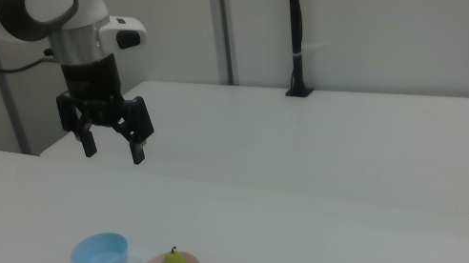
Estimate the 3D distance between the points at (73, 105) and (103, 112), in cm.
6.8
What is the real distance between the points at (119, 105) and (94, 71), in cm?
6.1
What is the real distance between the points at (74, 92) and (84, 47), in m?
0.07
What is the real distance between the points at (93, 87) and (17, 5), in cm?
17.0
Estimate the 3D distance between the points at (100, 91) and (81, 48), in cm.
6.8
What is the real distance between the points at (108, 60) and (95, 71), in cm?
2.9
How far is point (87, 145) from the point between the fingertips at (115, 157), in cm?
4.9
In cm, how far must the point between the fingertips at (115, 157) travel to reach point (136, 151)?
5.5
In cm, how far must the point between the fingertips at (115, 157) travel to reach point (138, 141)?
7.1
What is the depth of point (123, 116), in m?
0.86
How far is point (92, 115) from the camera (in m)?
0.86
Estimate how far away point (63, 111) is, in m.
0.88
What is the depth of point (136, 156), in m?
0.87
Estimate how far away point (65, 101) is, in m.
0.87
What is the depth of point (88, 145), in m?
0.91
